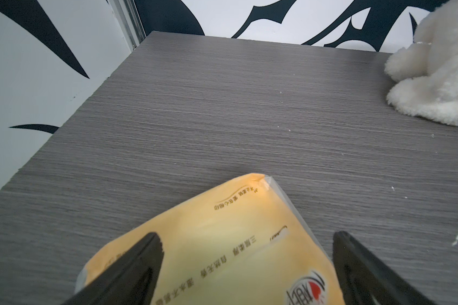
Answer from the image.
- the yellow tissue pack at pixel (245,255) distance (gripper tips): 18 millimeters
